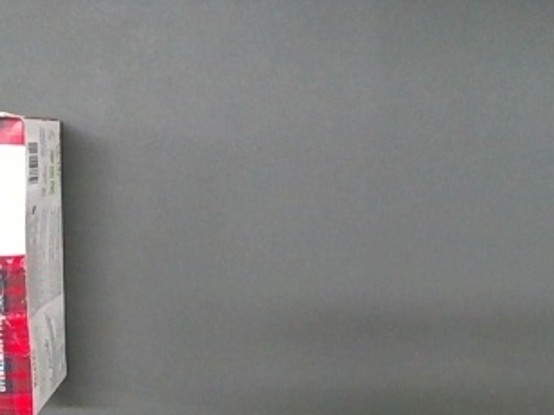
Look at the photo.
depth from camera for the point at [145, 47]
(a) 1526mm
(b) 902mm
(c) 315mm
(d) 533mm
(d)
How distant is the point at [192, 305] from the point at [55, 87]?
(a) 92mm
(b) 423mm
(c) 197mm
(c)
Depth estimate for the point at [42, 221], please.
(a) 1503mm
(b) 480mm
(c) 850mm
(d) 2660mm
(b)
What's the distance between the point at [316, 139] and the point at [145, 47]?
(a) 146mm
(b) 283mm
(a)
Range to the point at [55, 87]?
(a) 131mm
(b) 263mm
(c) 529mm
(c)
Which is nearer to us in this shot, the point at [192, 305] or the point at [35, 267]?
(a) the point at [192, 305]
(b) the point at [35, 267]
(b)
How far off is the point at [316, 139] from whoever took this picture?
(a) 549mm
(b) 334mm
(a)
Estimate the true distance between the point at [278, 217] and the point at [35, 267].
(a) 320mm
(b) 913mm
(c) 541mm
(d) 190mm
(d)
